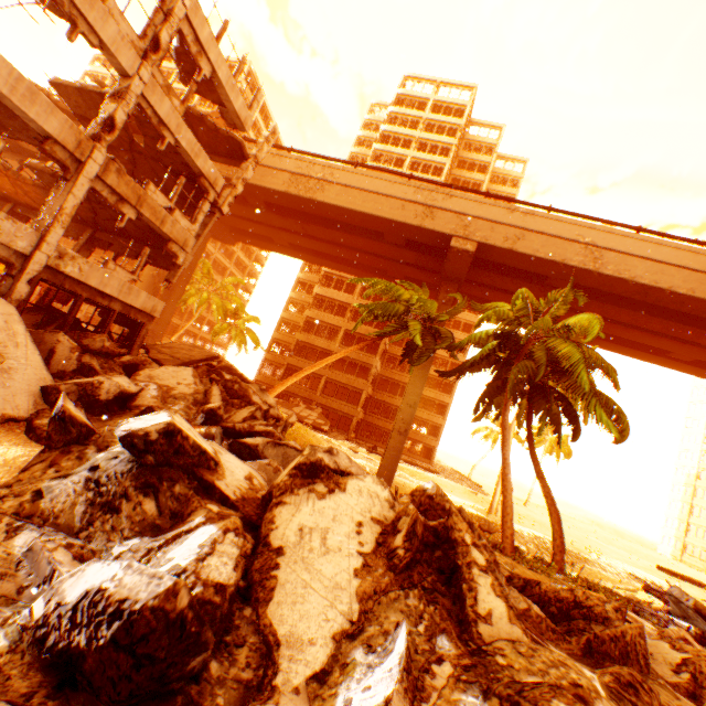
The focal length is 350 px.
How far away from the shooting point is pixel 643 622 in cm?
901

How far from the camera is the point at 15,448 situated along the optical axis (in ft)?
18.5

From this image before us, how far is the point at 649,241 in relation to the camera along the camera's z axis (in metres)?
21.2

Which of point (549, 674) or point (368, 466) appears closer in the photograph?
point (549, 674)

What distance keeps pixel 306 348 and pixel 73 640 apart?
4325 cm

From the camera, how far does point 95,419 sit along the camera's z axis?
8008mm

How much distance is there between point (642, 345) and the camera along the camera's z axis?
2938cm

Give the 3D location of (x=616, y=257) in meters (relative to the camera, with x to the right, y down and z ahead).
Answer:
(15.93, -5.78, 21.38)

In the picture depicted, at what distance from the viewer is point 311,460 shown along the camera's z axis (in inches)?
202

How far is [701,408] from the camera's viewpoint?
62.6m

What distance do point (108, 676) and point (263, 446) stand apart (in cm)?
569

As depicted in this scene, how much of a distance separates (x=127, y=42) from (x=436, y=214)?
1805 centimetres

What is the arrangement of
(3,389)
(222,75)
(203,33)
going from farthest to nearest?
(222,75) > (203,33) > (3,389)

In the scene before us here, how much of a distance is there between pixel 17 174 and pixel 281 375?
93.1 feet

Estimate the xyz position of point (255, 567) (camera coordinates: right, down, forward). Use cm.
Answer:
(-104, 228, 375)

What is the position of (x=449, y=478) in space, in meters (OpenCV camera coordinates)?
(10.26, 13.31, 37.53)

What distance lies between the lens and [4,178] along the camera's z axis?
49.3 feet

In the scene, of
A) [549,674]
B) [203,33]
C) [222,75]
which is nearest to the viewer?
[549,674]

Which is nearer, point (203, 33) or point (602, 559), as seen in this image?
point (203, 33)

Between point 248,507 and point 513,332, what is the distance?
15636 mm

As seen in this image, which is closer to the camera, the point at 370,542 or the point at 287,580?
the point at 287,580

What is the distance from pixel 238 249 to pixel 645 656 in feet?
208

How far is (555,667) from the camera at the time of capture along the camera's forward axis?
2959 millimetres
